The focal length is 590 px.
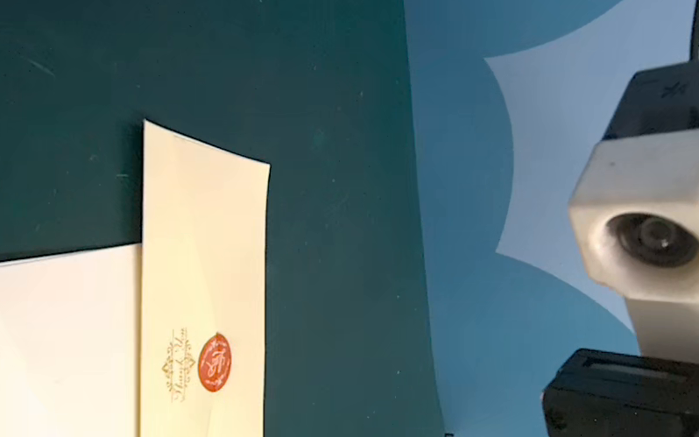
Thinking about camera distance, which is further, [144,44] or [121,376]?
[144,44]

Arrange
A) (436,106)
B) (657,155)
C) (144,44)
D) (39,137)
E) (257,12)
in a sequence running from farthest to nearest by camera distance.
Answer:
(436,106)
(257,12)
(144,44)
(39,137)
(657,155)

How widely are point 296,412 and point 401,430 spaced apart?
22.7cm

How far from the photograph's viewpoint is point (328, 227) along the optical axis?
1.509ft

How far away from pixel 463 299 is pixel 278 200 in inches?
14.75

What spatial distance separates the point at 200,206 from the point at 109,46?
0.09m

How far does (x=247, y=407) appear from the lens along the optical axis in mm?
360

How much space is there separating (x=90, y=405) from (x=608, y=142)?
0.23 metres

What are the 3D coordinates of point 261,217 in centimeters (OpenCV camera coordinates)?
(-5.3, 0.1, 37.5)

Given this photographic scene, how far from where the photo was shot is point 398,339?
0.60 meters

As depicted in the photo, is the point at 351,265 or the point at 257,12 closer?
the point at 257,12

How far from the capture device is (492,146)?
655 mm

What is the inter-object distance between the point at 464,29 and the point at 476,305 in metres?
0.30

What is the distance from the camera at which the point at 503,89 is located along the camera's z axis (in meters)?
0.64

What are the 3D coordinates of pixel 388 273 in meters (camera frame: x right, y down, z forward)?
(0.041, 0.053, 0.574)

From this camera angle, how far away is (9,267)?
0.750 feet

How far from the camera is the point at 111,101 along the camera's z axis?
0.901 feet

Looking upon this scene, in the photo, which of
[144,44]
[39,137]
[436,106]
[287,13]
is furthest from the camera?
[436,106]

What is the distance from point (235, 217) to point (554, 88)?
1.361ft

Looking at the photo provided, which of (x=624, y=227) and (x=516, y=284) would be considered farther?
(x=516, y=284)

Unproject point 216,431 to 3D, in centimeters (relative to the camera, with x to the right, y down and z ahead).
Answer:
(-7.2, 11.2, 33.4)

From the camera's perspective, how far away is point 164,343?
296mm

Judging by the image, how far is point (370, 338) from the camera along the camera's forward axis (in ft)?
1.75
